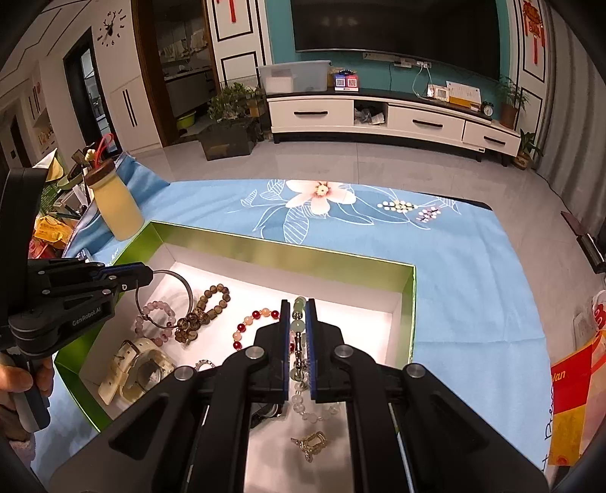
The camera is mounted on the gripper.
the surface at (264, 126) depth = 1.69 meters
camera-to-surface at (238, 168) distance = 1.45 meters
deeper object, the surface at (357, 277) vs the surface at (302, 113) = the surface at (302, 113)
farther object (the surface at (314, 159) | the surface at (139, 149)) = the surface at (139, 149)
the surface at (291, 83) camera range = 1.30 meters
